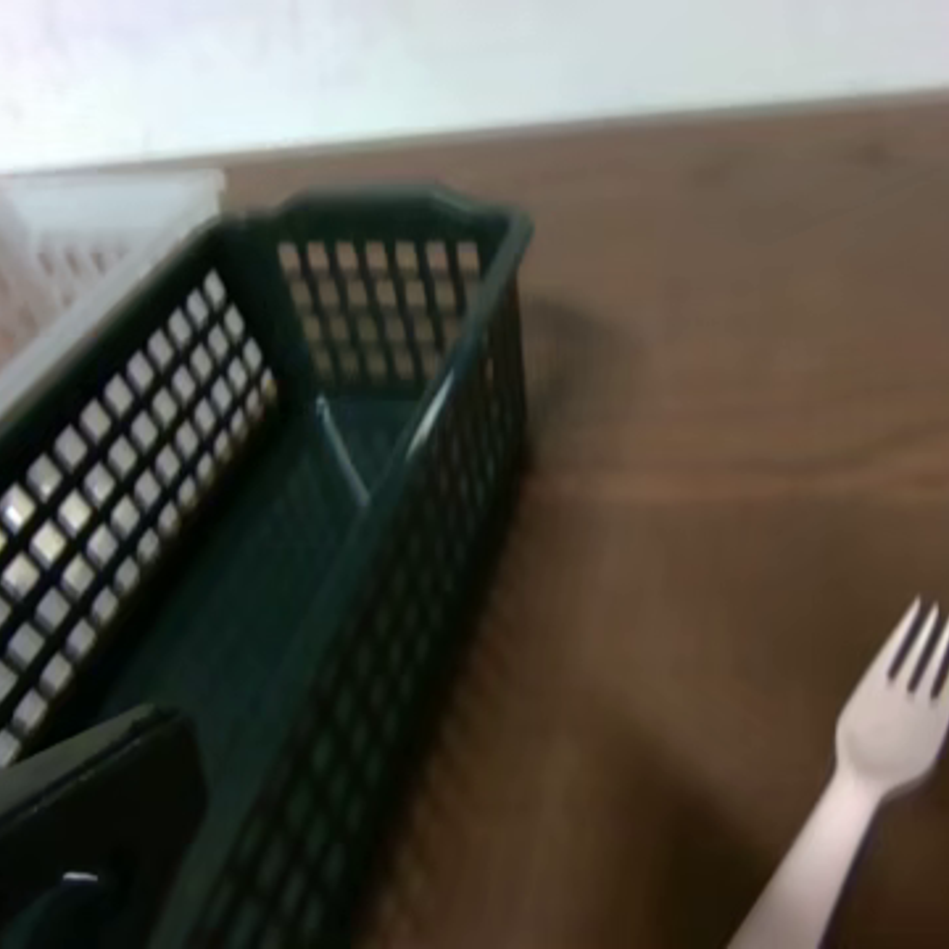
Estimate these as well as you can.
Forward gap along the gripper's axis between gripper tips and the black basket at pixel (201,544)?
196mm.
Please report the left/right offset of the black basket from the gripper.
144mm left.
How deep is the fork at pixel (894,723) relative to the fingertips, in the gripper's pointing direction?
110mm.
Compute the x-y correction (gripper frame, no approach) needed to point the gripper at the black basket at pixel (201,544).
144mm left / 81mm down.
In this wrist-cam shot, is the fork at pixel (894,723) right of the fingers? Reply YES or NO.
YES.
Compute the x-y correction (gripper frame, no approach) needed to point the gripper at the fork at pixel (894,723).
80mm right / 87mm down.
